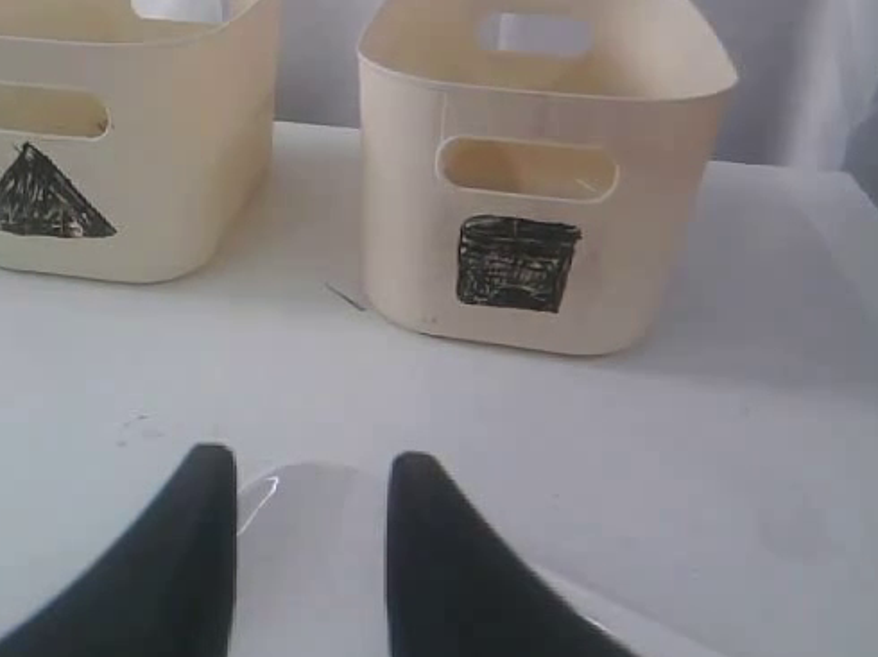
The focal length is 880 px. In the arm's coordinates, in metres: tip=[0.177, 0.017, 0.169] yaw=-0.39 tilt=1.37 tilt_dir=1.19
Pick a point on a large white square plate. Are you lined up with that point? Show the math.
Large white square plate: at (312, 595)
Going straight down, the gripper lands: below the picture
Error right in the picture ≈ -0.001 m
Error up in the picture ≈ 0.132 m
Picture right, in the arm's axes = (cos(yaw), sin(yaw)) = (cos(-0.39), sin(-0.39)) = (0.925, -0.380)
Picture up, in the arm's axes = (-sin(yaw), cos(yaw)) = (0.380, 0.925)
Move = error right · picture right + error up · picture up = -0.001 · (0.925, -0.380) + 0.132 · (0.380, 0.925) = (0.049, 0.122) m
Goal = tip + move = (0.177, 0.017) + (0.049, 0.122) = (0.226, 0.139) m
Length of the move = √(0.049² + 0.122²) = 0.131 m
Lined up (within 0.02 m)? 0.131 ≥ 0.02, so no
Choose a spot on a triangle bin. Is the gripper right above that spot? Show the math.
Triangle bin: at (172, 147)
Going straight down, the gripper lands: below the picture
Error right in the picture ≈ -0.074 m
Error up in the picture ≈ 0.351 m
Picture right, in the arm's axes = (cos(yaw), sin(yaw)) = (cos(-0.39), sin(-0.39)) = (0.925, -0.380)
Picture up, in the arm's axes = (-sin(yaw), cos(yaw)) = (0.380, 0.925)
Move = error right · picture right + error up · picture up = -0.074 · (0.925, -0.380) + 0.351 · (0.380, 0.925) = (0.065, 0.353) m
Goal = tip + move = (0.177, 0.017) + (0.065, 0.353) = (0.242, 0.370) m
Length of the move = √(0.065² + 0.353²) = 0.359 m
Lined up (within 0.02 m)? 0.359 ≥ 0.02, so no
